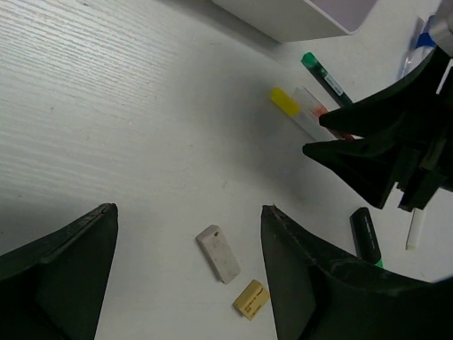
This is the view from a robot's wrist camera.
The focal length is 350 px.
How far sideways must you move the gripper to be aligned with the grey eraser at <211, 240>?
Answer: right 1.5 centimeters
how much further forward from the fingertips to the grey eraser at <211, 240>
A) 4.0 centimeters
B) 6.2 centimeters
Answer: B
